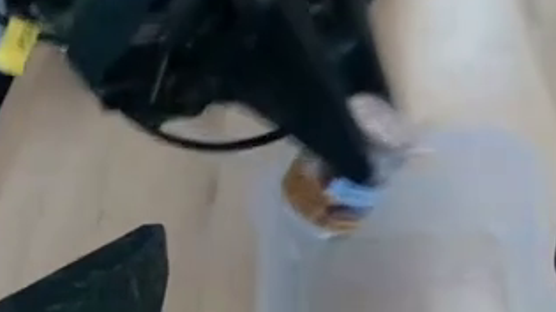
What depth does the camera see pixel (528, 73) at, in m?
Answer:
The camera is 0.398 m from pixel (528, 73).
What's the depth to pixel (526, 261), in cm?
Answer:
Pixel (526, 261) sits about 31.7 cm away.
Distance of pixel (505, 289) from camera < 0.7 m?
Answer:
yep
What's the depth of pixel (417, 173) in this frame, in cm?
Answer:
Around 37.4 cm.
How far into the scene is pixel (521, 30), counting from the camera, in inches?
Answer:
About 16.7 in.
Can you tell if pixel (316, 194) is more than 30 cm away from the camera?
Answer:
nope
